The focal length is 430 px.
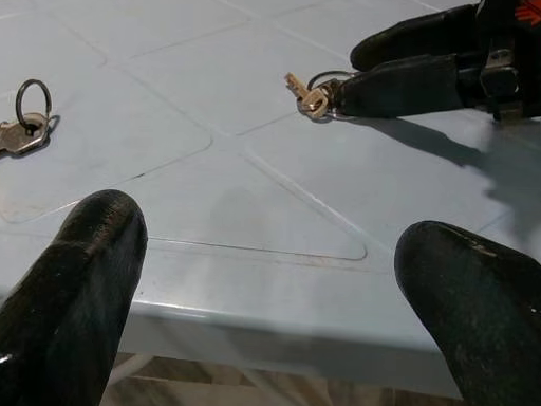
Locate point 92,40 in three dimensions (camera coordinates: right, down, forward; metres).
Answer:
(-0.125, -0.114, 0.294)

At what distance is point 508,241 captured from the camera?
0.592 ft

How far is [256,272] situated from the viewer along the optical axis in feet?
0.551

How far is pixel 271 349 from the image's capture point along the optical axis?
161 mm

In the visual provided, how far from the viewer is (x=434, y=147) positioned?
0.220 meters

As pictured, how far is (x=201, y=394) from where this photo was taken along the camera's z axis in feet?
2.777

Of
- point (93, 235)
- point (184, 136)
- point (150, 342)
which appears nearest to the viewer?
point (93, 235)

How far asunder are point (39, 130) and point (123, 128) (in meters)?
0.042

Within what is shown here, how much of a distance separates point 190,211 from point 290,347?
2.82 inches

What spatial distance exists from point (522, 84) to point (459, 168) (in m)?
0.046

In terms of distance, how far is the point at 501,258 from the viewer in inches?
3.02

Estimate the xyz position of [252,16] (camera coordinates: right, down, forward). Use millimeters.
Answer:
(-14, -141, 323)

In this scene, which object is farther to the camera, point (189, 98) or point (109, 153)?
point (189, 98)

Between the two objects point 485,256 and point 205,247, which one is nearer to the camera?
point 485,256

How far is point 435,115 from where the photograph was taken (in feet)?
0.782

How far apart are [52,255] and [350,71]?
0.776 feet

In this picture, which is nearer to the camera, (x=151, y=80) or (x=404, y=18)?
(x=151, y=80)

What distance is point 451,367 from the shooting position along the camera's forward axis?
0.276 feet

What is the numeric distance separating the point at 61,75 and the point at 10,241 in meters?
0.133

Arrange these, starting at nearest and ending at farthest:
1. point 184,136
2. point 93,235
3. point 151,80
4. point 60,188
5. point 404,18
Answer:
point 93,235 → point 60,188 → point 184,136 → point 151,80 → point 404,18

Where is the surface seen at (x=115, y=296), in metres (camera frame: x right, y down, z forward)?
(-0.030, 0.018, 0.081)

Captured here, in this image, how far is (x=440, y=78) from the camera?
19.2 cm

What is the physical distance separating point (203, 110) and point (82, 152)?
6.9 centimetres
